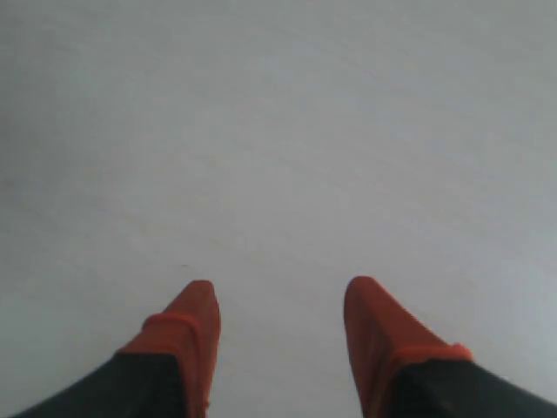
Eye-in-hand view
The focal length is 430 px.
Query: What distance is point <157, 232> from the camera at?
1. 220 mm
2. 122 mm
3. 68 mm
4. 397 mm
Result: 1. 220 mm
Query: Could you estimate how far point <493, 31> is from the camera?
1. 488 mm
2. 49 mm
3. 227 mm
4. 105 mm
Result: 3. 227 mm
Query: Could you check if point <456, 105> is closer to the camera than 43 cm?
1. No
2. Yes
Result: 2. Yes
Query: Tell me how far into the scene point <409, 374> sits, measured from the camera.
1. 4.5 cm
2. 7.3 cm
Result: 2. 7.3 cm
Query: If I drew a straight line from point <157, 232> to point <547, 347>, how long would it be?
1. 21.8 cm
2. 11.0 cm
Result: 1. 21.8 cm
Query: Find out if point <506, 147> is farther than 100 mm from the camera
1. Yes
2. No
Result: 1. Yes
